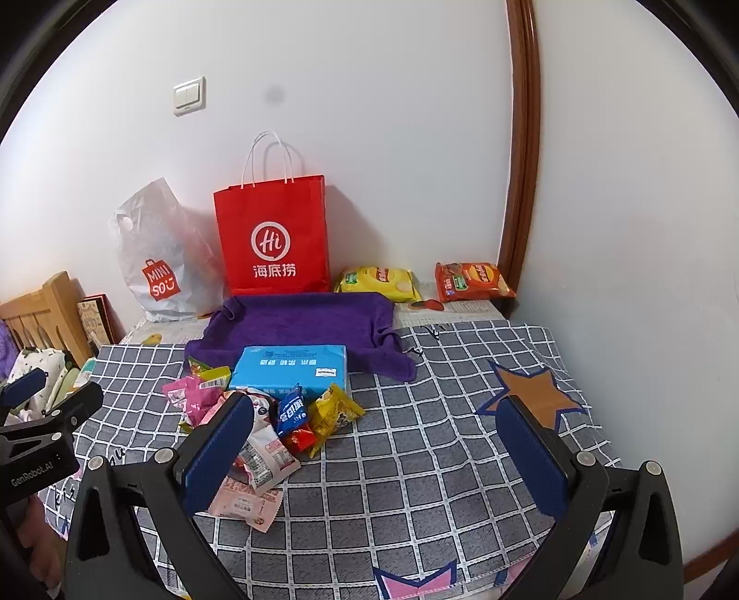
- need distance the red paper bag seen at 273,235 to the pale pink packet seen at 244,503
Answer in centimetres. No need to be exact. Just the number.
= 47
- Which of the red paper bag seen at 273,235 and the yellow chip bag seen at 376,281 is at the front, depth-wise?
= red paper bag
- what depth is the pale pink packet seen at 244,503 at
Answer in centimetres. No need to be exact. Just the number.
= 22
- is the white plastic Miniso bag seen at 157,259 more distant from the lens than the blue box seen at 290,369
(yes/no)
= yes
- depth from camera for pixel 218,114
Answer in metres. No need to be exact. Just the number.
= 0.45
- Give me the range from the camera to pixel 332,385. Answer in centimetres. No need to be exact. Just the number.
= 32
